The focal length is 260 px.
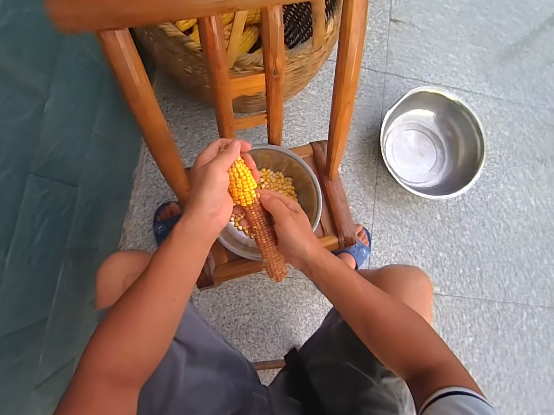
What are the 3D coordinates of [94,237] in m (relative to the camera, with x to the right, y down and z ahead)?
(-0.472, 0.078, 0.684)

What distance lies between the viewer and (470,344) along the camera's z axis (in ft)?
3.048

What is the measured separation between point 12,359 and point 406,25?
1512mm

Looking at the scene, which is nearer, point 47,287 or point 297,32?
point 47,287

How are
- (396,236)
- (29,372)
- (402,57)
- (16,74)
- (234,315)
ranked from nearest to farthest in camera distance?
(16,74) → (29,372) → (234,315) → (396,236) → (402,57)

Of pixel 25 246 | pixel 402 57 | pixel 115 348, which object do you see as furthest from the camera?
pixel 402 57

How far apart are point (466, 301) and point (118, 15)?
1210 millimetres

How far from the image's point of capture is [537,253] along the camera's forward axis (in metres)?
1.016

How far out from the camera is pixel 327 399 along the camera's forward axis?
447 millimetres

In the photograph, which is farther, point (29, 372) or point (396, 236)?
point (396, 236)

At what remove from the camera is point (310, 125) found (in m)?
0.942

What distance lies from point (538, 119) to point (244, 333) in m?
1.415

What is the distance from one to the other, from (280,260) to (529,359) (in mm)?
1113

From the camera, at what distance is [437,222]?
0.973 metres

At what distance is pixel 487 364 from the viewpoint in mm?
923

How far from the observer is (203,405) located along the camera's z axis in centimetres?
40.5

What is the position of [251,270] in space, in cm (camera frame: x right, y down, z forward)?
(-5.5, 13.6, 57.2)

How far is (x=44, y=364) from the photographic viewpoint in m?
0.547

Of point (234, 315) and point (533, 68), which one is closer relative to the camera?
point (234, 315)

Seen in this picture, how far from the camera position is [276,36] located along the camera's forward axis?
343mm

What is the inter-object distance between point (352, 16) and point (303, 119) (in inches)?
23.83

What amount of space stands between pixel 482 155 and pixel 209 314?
1.063 meters

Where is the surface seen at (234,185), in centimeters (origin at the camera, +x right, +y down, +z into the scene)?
(-6.2, -3.3, 38.3)
